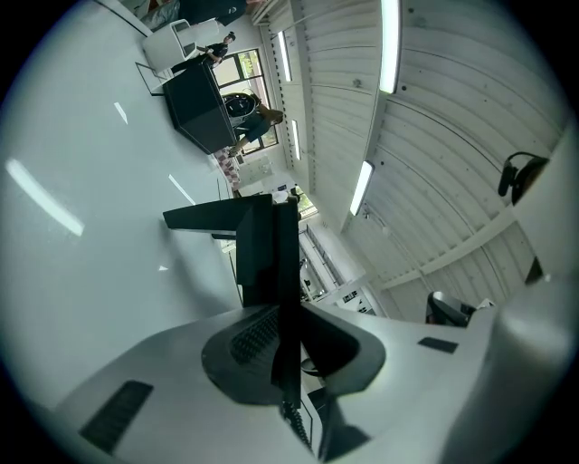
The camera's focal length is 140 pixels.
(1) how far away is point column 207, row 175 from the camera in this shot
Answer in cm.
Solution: Looks like 29.0 centimetres.
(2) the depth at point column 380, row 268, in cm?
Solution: 299.8 centimetres, roughly.
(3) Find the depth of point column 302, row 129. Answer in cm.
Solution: About 322.2 centimetres from the camera.
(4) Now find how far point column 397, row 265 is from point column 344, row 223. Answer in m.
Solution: 1.701 metres or so.
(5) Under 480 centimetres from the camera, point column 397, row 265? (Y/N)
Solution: Y.
